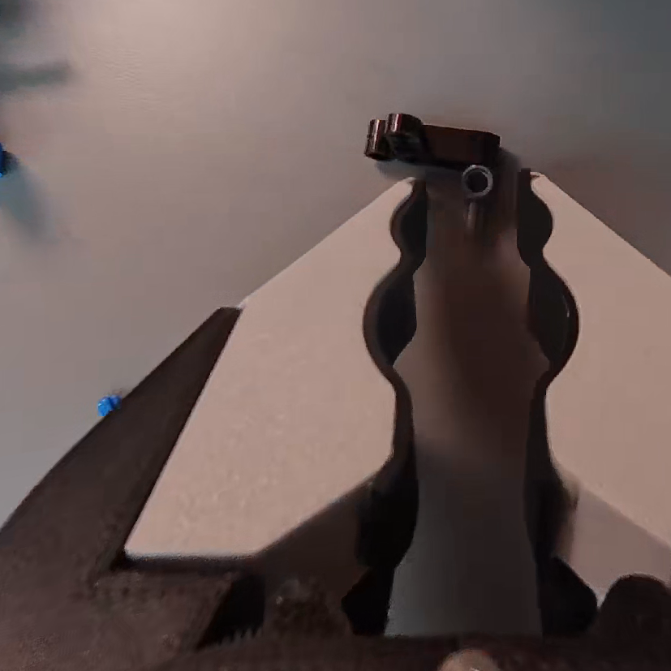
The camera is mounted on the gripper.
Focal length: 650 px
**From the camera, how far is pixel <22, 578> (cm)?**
About 7.3 centimetres

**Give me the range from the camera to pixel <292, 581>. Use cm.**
About 7.0 centimetres

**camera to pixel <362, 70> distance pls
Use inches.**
About 6.2 inches

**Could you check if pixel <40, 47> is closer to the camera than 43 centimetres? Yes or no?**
Yes

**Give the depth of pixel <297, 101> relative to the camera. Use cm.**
About 16.1 centimetres

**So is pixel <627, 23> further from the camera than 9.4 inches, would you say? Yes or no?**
No

